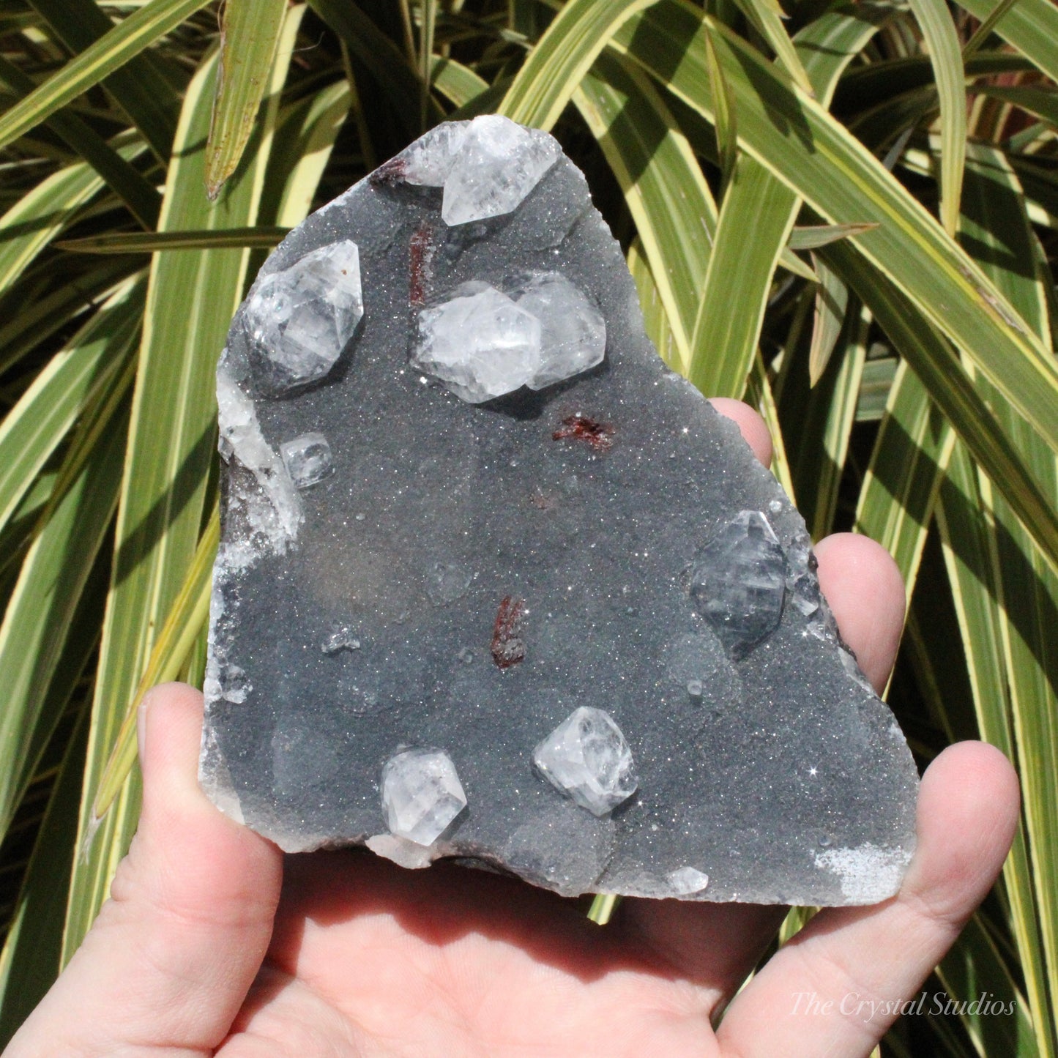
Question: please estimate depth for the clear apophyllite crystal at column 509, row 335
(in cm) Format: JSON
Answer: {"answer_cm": 24.9}

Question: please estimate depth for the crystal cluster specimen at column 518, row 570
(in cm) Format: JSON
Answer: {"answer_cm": 25.7}

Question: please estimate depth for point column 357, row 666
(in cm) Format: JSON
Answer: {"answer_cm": 25.6}

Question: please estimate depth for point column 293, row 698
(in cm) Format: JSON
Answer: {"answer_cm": 25.5}

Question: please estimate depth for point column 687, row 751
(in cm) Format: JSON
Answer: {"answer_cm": 25.7}

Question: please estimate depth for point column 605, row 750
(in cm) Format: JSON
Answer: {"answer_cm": 25.3}

